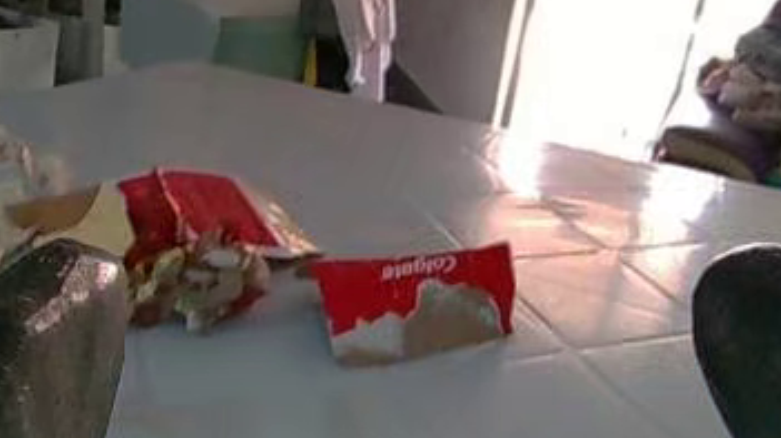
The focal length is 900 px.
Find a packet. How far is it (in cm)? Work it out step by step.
Pixel: (394, 310)
Opposite edges: (410, 257), (420, 356)
Span in pixels = sqrt((420 - 410)**2 + (356 - 257)**2) = 100 px
Real span ~ 5.0 cm
Distance from the camera = focal length * real span / span in pixels = 900 * 5.0 / 100 = 45.0 cm
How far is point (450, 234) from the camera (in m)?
0.623
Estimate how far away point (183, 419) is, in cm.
36.4
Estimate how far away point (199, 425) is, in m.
0.362
